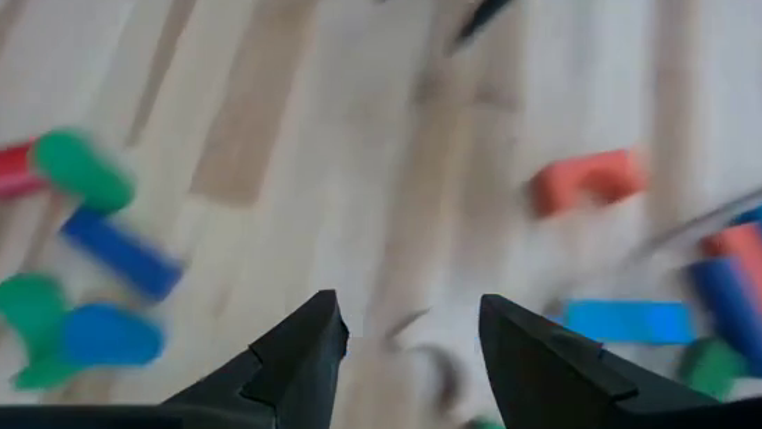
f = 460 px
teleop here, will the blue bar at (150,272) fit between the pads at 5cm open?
yes
